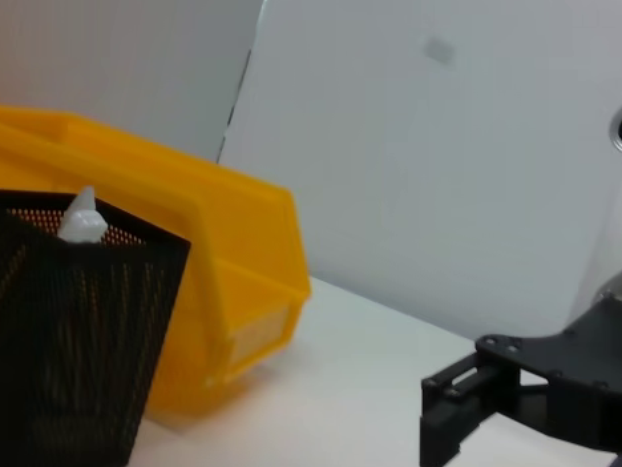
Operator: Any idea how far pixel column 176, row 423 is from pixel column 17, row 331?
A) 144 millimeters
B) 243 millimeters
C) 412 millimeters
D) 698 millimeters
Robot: A) 144 millimeters
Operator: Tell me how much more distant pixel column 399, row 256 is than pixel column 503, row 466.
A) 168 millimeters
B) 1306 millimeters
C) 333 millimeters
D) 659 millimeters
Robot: C) 333 millimeters
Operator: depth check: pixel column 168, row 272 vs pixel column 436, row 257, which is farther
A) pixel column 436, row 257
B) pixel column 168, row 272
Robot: A) pixel column 436, row 257
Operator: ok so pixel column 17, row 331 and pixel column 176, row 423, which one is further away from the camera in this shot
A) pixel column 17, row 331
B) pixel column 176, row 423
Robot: B) pixel column 176, row 423
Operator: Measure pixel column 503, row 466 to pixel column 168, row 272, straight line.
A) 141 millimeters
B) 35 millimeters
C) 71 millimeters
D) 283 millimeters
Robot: D) 283 millimeters
